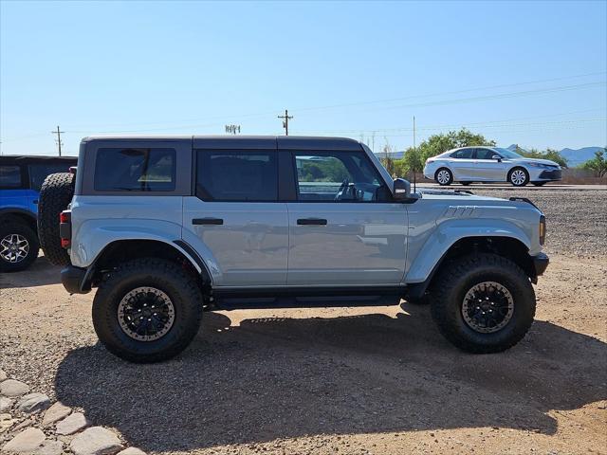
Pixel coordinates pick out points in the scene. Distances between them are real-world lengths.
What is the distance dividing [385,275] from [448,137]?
54964 millimetres

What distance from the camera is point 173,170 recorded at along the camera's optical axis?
468 cm

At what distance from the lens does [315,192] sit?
15.8 ft

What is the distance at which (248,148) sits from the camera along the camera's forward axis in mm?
4770

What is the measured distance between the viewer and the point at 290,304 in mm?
4812

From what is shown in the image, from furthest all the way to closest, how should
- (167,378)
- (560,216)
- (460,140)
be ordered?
(460,140) → (560,216) → (167,378)

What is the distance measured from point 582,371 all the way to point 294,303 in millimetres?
2681

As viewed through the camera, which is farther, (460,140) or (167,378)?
(460,140)

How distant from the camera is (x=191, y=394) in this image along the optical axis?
3992 mm

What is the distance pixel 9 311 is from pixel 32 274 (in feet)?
7.56

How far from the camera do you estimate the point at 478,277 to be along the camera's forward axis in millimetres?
4863

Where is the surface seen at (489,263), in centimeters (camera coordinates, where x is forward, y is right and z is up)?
(489, 174, -34)

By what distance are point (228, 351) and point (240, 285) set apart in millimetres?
650

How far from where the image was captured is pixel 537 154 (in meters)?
54.7

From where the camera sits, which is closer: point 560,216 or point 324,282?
point 324,282

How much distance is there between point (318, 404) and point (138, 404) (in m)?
1.32

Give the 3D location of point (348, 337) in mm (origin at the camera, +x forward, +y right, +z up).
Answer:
(5363, 462, -1134)

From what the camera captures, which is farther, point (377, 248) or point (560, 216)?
point (560, 216)

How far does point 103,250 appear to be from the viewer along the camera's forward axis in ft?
14.9

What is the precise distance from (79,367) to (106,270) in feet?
2.91

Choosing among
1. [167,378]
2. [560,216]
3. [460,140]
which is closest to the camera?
[167,378]

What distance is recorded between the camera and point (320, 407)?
12.5 ft

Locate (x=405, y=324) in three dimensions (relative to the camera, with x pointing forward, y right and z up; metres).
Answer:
(5.84, 1.14, -1.09)
